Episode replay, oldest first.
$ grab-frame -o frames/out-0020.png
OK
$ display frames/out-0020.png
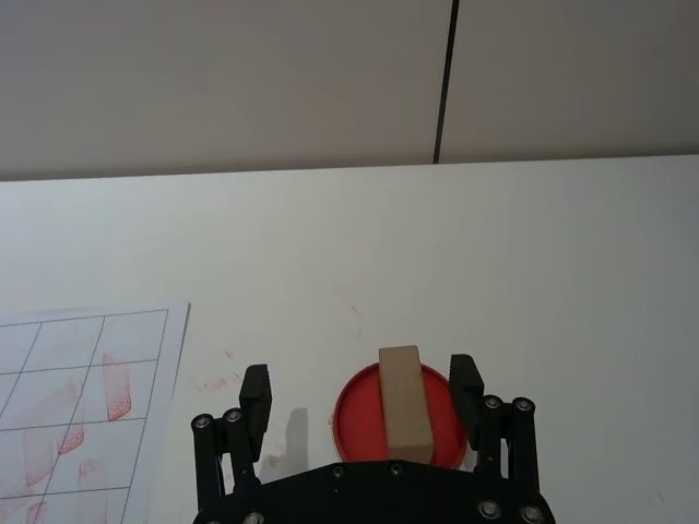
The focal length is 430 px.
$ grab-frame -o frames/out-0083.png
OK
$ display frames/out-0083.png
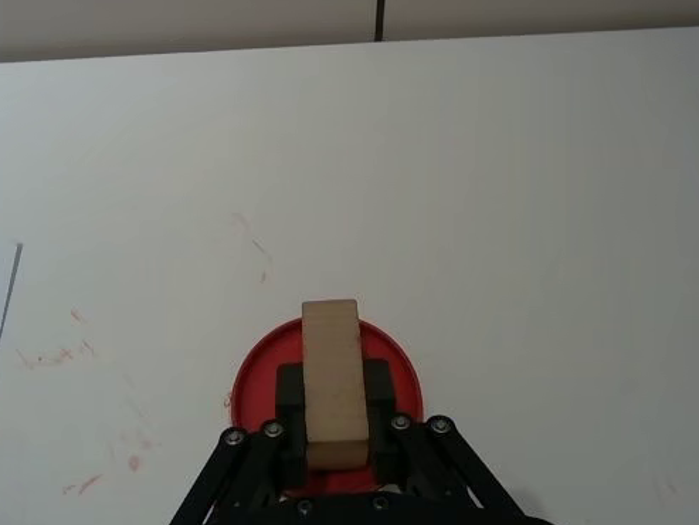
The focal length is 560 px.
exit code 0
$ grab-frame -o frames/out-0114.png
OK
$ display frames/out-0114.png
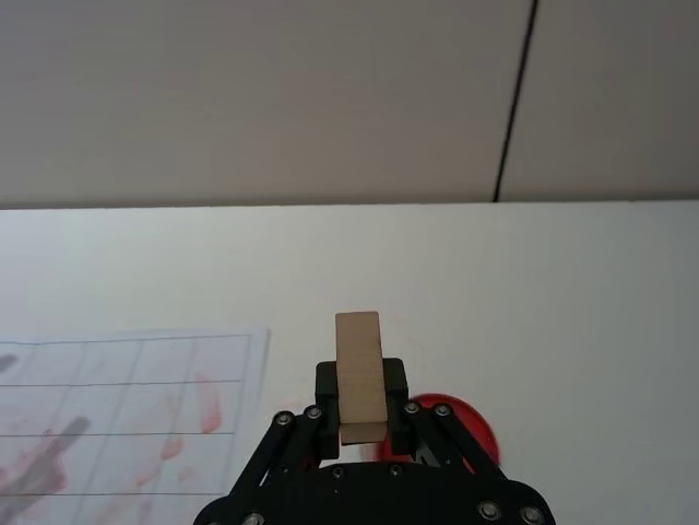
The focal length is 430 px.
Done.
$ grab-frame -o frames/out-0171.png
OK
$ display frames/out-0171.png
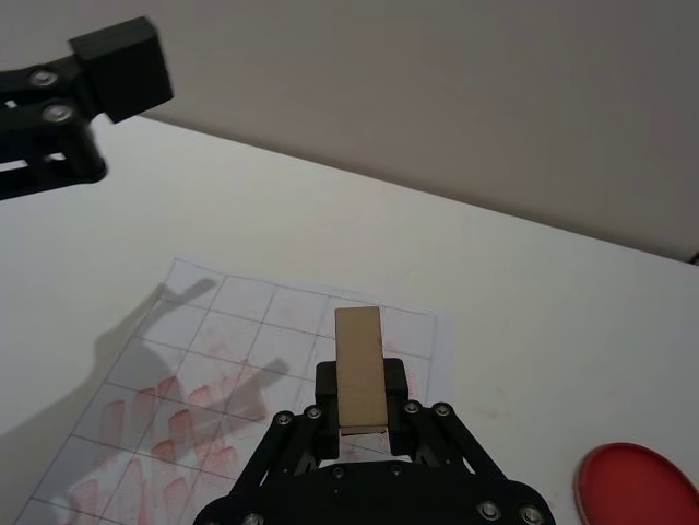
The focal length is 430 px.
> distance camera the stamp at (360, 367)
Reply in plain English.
The stamp at (360, 367) sits about 0.165 meters away.
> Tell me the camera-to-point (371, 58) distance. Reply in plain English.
Point (371, 58) sits about 0.321 meters away.
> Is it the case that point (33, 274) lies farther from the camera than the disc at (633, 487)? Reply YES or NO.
YES.
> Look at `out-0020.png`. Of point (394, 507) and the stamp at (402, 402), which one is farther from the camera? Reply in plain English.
The stamp at (402, 402) is the more distant one.
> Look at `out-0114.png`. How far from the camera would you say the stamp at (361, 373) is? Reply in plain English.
The depth is 0.165 meters.
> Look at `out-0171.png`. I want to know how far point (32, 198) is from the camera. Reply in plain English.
It's roughly 0.357 meters from the lens.
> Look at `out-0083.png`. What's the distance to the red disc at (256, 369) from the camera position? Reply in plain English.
0.205 meters, roughly.
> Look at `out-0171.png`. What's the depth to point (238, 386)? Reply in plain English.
Close to 0.277 meters.
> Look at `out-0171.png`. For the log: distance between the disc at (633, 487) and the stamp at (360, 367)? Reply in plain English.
Around 0.194 meters.
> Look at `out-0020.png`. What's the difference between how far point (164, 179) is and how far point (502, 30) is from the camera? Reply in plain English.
Roughly 0.074 meters.
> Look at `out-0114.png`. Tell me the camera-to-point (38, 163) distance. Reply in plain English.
0.378 meters.
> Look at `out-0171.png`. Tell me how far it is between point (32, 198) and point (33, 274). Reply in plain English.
About 0.080 meters apart.
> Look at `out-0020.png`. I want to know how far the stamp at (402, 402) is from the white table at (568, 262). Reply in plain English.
It comes to 0.160 meters.
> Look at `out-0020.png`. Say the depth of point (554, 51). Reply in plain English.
Its depth is about 0.274 meters.
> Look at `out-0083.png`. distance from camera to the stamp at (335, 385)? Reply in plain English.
It's about 0.167 meters away.
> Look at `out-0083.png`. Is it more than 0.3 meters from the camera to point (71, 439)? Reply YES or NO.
NO.
